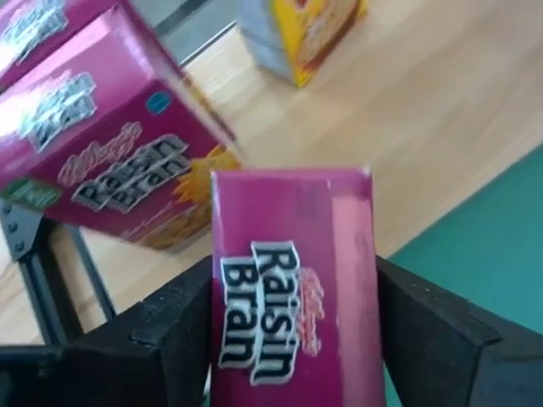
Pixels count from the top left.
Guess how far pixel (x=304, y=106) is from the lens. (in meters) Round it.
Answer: roughly 0.24 meters
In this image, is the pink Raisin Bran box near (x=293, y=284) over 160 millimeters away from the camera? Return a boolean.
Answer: false
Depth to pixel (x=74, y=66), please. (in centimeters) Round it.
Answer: roughly 13 centimeters
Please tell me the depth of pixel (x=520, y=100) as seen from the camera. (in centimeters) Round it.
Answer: roughly 21 centimeters
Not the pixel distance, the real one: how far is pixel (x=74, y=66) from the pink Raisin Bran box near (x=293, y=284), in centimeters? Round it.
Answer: roughly 11 centimeters
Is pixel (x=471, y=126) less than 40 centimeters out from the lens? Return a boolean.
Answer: true
